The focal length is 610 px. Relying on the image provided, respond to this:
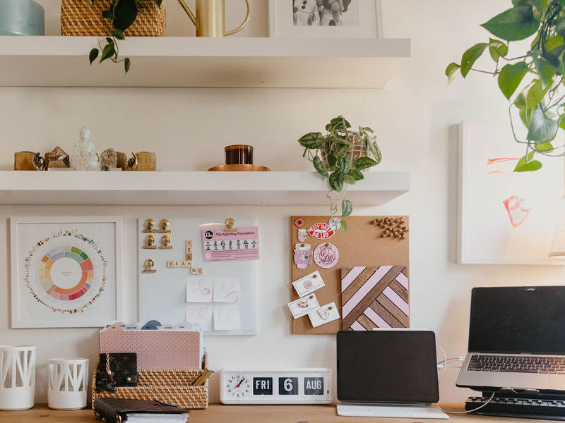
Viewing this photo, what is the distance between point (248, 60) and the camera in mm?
1755

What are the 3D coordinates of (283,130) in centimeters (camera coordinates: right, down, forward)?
(0, -27, 202)

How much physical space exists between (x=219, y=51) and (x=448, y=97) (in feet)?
2.66

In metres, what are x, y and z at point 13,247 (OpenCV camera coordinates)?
(-0.86, 0.12, 1.93)

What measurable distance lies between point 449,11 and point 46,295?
163 cm

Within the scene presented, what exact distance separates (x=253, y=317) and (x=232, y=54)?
2.72 feet

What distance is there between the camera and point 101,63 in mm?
1771

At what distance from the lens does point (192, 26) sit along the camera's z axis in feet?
6.56

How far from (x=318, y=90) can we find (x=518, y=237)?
2.68ft

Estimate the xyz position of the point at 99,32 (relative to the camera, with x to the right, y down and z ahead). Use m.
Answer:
(-0.53, -0.52, 1.75)

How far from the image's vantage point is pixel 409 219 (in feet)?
6.63

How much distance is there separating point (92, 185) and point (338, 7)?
942mm

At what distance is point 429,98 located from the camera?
2.05m

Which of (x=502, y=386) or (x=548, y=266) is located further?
(x=548, y=266)

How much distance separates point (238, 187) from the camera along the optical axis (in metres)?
1.71

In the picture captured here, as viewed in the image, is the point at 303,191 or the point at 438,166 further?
the point at 438,166

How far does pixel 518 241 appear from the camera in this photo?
79.4 inches

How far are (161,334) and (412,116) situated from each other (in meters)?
1.07

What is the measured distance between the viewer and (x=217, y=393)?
6.34 feet

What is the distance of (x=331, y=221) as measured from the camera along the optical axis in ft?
6.24
